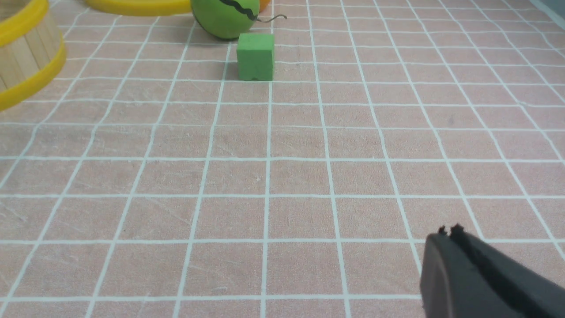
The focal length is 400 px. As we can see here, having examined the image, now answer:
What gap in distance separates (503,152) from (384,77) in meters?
0.146

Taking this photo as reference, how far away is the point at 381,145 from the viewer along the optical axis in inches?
13.76

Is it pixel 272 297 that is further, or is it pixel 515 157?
pixel 515 157

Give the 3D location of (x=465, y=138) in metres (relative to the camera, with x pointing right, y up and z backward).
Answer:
(0.156, 0.025, -0.359)

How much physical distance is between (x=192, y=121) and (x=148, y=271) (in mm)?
157

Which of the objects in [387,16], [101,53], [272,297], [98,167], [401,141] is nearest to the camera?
[272,297]

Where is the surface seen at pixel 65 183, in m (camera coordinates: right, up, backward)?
(-0.172, -0.013, -0.306)

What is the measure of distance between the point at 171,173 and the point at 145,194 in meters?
0.027

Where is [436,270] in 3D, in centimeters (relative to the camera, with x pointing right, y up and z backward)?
(3.3, -2.4, -9.2)

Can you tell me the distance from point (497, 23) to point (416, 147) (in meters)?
0.311

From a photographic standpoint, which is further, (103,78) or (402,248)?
(103,78)

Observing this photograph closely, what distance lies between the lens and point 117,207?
0.290 m

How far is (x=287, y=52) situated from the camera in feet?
1.530

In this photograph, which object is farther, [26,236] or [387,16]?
[387,16]

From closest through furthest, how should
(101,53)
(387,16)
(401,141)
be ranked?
(401,141), (101,53), (387,16)

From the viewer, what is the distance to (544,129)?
37.2 centimetres

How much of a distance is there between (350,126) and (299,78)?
0.093m

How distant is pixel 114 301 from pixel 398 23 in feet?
1.542

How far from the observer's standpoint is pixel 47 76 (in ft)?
1.328

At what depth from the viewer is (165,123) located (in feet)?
1.190

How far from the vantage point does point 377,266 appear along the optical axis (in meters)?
0.260

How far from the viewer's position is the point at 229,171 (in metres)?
0.321

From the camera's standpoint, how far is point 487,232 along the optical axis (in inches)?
11.13
